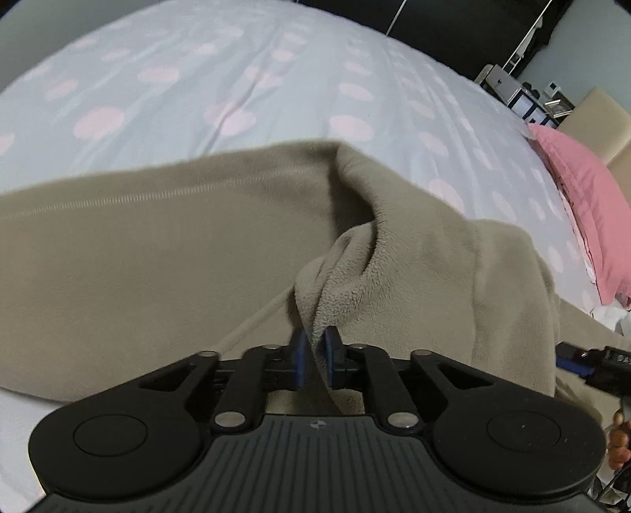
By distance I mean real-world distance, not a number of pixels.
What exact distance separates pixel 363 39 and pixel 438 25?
4.287 feet

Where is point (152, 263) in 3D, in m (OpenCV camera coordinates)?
(-0.123, -0.002, 0.195)

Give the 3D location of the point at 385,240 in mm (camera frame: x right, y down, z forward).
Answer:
(43, -16, 183)

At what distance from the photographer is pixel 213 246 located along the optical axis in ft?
0.714

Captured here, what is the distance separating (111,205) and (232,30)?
23.08 inches

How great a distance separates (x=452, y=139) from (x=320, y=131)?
0.329 metres

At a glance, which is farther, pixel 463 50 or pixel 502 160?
pixel 463 50

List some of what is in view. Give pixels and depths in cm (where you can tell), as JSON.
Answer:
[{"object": "pink pillow", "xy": [588, 205]}, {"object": "pale blue-grey sheet", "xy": [177, 51], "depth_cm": 39.8}, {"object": "beige fleece garment", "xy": [138, 268], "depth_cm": 18.9}, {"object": "bed", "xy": [237, 91], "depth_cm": 37.3}]

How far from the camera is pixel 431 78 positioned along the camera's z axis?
2.467 feet

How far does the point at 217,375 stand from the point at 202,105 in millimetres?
369

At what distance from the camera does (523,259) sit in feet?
0.780

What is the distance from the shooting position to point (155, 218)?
213 mm

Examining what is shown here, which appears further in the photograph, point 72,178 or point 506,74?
point 506,74

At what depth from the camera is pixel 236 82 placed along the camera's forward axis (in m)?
0.384

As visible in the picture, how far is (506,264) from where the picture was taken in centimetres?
23.4

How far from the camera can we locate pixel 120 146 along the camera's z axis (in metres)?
0.260

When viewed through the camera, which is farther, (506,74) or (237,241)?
(506,74)

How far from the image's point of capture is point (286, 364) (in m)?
0.102
